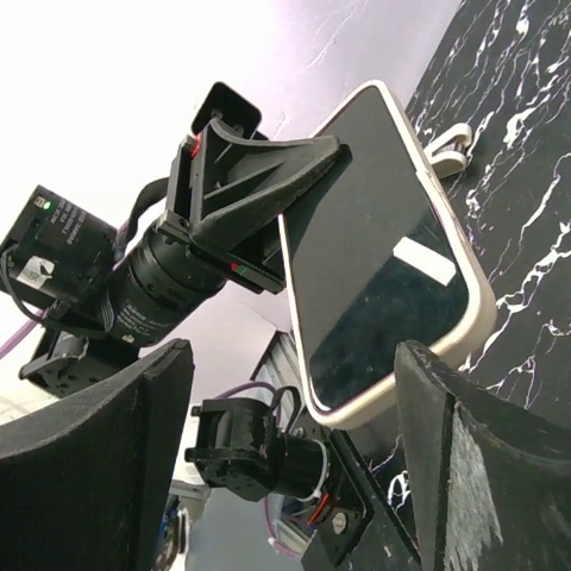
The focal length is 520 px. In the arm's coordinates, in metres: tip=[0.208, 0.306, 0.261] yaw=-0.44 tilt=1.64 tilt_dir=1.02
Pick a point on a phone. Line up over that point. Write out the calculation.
Phone: at (386, 278)
Where the gripper would land: (370, 383)
Gap right in the image ≈ 0.016 m
Gap up in the image ≈ 0.033 m
Image right, in the arm's axes = (cos(yaw), sin(yaw)) = (cos(-0.44), sin(-0.44)) = (0.905, -0.426)
Image up, in the arm's axes = (-sin(yaw), cos(yaw)) = (0.426, 0.905)
Move = gap right × image right + gap up × image up = 0.016 × (0.905, -0.426) + 0.033 × (0.426, 0.905) = (0.029, 0.023) m
Goal = tip + move = (0.208, 0.306) + (0.029, 0.023) = (0.237, 0.329) m
Distance to move = √(0.029² + 0.023²) = 0.037 m
Lined up to begin with (within 0.02 m)? 0.037 ≥ 0.02, so no
